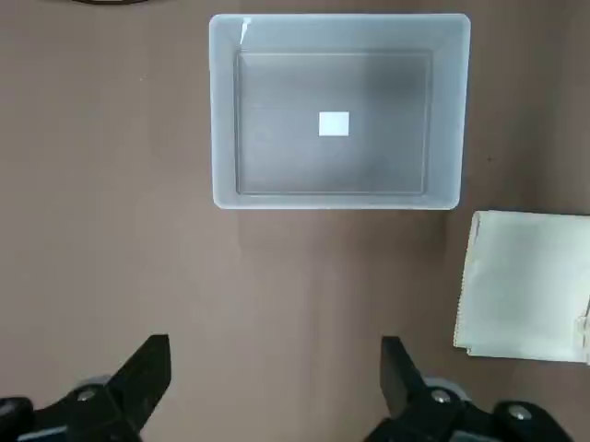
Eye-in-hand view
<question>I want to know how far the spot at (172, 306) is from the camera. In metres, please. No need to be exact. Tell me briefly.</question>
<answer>About 0.60 meters.</answer>
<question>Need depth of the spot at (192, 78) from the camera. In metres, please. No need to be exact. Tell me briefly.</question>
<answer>Approximately 0.55 meters.</answer>
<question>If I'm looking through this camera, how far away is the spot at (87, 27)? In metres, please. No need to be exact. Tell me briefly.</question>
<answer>0.54 meters.</answer>
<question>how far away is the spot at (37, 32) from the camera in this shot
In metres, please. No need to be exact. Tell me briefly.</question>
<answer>0.54 meters.</answer>
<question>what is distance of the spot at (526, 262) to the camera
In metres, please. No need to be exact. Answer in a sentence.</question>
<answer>The camera is 0.56 meters from the spot at (526, 262).</answer>
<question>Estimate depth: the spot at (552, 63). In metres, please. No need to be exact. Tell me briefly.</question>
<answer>Estimated at 0.53 meters.</answer>
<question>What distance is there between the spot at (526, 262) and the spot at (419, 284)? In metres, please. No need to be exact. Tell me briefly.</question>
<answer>Around 0.17 meters, point to point.</answer>
